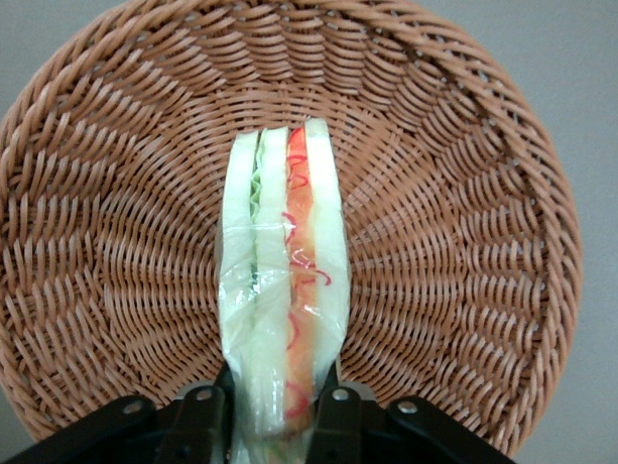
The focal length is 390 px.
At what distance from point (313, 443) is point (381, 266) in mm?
144

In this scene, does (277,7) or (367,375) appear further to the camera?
(367,375)

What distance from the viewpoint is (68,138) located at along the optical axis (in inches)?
7.70

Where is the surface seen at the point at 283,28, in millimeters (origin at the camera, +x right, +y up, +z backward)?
(-12, 94, -182)

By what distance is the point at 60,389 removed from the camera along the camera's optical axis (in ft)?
0.698

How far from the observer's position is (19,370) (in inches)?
7.94

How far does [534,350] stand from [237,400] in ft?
0.485

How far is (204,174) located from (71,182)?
0.068m

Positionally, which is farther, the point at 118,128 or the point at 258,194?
the point at 118,128

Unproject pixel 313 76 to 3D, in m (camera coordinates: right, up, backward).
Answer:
(0.002, 0.082, -0.208)

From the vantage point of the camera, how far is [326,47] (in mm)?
189

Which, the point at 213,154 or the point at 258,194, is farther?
the point at 213,154

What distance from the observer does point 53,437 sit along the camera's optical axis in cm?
9.8

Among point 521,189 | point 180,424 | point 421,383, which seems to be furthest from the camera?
point 421,383

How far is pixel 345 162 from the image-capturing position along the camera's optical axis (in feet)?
0.717

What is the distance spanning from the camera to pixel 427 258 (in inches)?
8.71

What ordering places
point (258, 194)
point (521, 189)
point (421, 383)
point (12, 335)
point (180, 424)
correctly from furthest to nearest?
point (421, 383), point (12, 335), point (521, 189), point (258, 194), point (180, 424)

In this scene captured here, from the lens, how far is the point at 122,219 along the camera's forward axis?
8.93 inches

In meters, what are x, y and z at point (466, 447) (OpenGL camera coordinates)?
(0.038, -0.052, -0.092)

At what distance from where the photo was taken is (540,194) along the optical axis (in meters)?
0.173

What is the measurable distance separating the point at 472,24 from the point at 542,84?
53mm

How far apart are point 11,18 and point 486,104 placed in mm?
261

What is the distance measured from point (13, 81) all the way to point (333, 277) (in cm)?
22.7
